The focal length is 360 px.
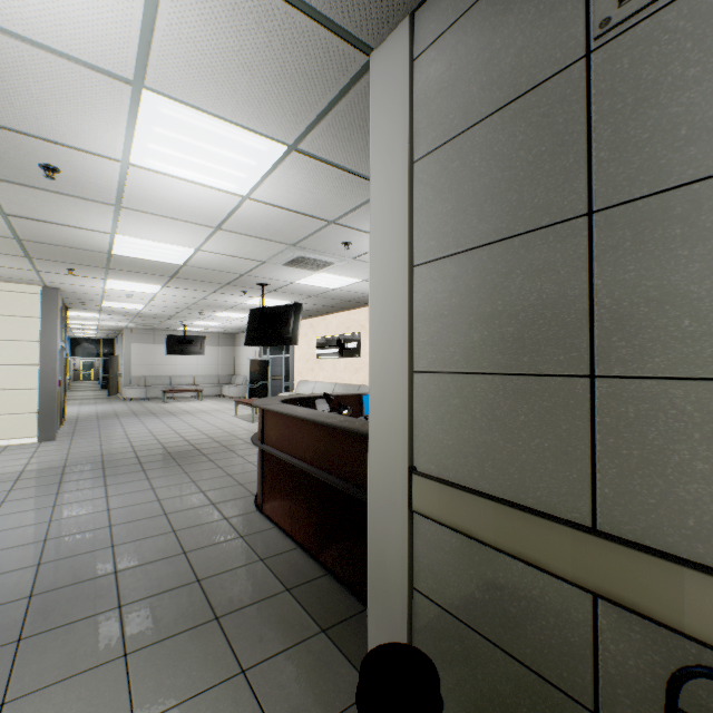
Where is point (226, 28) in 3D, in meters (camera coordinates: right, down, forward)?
(-0.63, -1.60, 1.74)

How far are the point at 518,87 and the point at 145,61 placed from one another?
6.49 feet

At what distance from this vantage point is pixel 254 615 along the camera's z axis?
235cm

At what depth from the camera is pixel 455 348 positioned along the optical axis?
4.77ft

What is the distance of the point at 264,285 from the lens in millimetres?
7250

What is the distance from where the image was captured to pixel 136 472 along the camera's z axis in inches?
213

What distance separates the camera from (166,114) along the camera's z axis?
92.2 inches

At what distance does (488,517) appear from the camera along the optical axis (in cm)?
126

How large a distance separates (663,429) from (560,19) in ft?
4.26

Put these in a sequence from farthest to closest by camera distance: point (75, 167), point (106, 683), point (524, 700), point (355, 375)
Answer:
point (355, 375)
point (75, 167)
point (106, 683)
point (524, 700)

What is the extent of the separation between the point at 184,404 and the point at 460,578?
594 inches

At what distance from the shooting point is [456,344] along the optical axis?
1.45 meters

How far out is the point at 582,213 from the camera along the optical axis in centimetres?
108

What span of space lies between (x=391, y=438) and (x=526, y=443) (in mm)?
650

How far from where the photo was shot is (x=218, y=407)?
13812mm

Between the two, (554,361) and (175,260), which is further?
(175,260)

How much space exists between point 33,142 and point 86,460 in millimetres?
5285

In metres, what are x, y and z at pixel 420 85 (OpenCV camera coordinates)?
(0.29, -1.25, 1.64)

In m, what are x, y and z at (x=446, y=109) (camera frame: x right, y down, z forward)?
(0.38, -1.05, 1.52)

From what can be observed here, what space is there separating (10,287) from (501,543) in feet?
32.5

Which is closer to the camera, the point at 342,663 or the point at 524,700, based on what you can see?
the point at 524,700

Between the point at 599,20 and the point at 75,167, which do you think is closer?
the point at 599,20

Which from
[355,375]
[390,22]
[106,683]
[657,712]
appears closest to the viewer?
[657,712]
